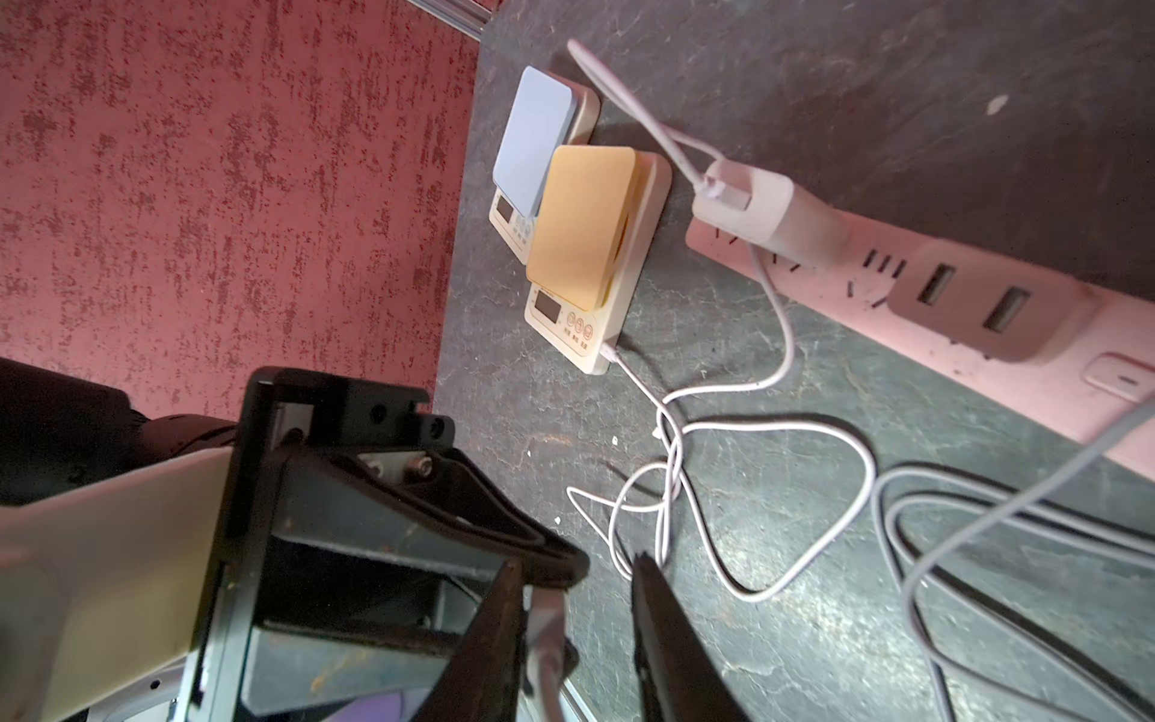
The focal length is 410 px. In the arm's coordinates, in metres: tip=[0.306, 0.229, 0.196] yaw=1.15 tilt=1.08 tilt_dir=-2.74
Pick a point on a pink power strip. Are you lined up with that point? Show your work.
Pink power strip: at (1048, 384)
Going straight down, the gripper lands at: (870, 508)
Gap right in the picture ≈ 0.067 m
Gap up in the picture ≈ 0.050 m
Picture right, in the arm's axes = (cos(yaw), sin(yaw)) = (cos(1.15), sin(1.15)) = (0.408, 0.913)
Picture up, in the arm's axes = (-sin(yaw), cos(yaw)) = (-0.913, 0.408)
Move = gap right * picture right + gap up * picture up = 0.067 * (0.408, 0.913) + 0.050 * (-0.913, 0.408) = (-0.018, 0.082) m
Target = tip + move = (0.306, 0.229) + (-0.018, 0.082) = (0.288, 0.311) m
Length of the move = sqrt((-0.018)^2 + 0.082^2) = 0.084 m
Lined up (within 0.02 m)? 0.084 >= 0.02, so no
